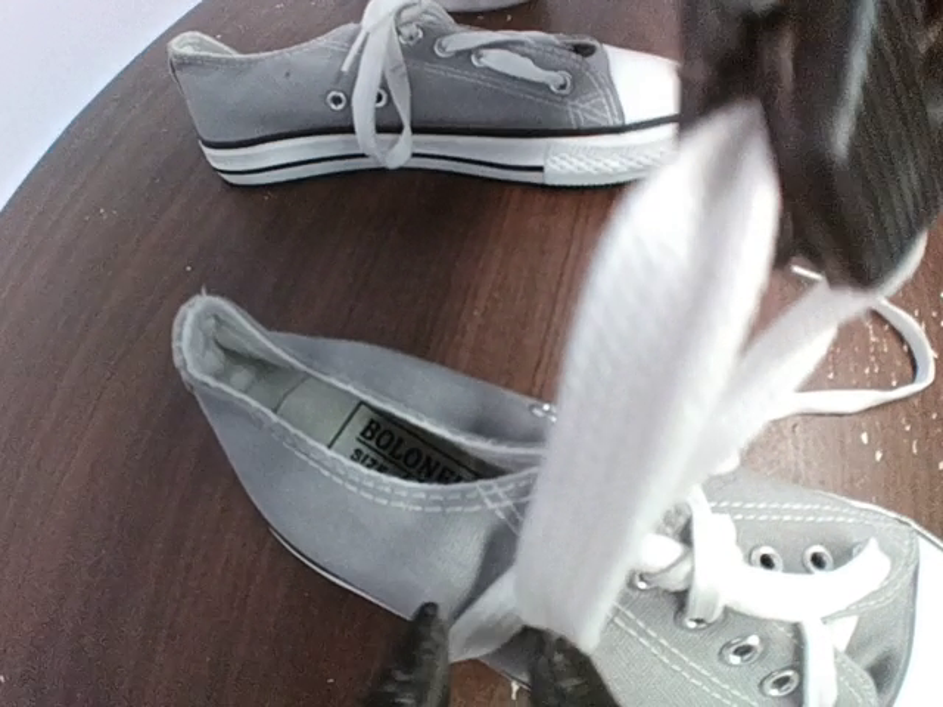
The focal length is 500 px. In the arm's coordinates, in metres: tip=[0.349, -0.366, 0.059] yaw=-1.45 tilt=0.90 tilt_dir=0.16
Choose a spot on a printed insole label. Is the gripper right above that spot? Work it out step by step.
Printed insole label: pixel (420, 463)
Spot straight below the gripper: (489, 625)
Gap right in the picture ~ -0.015 m
Gap up in the picture ~ 0.034 m
Picture right, in the arm's axes = (cos(yaw), sin(yaw)) = (cos(-1.45), sin(-1.45)) = (0.121, -0.993)
Picture up, in the arm's axes = (-sin(yaw), cos(yaw)) = (0.993, 0.121)
Move = gap right * picture right + gap up * picture up = -0.015 * (0.121, -0.993) + 0.034 * (0.993, 0.121) = (0.032, 0.019) m
New position = tip + move = (0.349, -0.366) + (0.032, 0.019) = (0.381, -0.347) m
Distance to move = sqrt(0.032**2 + 0.019**2) = 0.037 m
Lined up (within 0.02 m)? 0.037 >= 0.02, so no
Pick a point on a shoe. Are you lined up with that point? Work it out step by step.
Shoe: pixel (407, 87)
Spot straight below the gripper: (489, 625)
Gap right in the picture ~ -0.031 m
Gap up in the picture ~ 0.177 m
Picture right, in the arm's axes = (cos(yaw), sin(yaw)) = (cos(-1.45), sin(-1.45)) = (0.121, -0.993)
Picture up, in the arm's axes = (-sin(yaw), cos(yaw)) = (0.993, 0.121)
Move = gap right * picture right + gap up * picture up = -0.031 * (0.121, -0.993) + 0.177 * (0.993, 0.121) = (0.172, 0.052) m
New position = tip + move = (0.349, -0.366) + (0.172, 0.052) = (0.521, -0.314) m
Distance to move = sqrt(0.172**2 + 0.052**2) = 0.180 m
Lined up (within 0.02 m)? 0.180 >= 0.02, so no
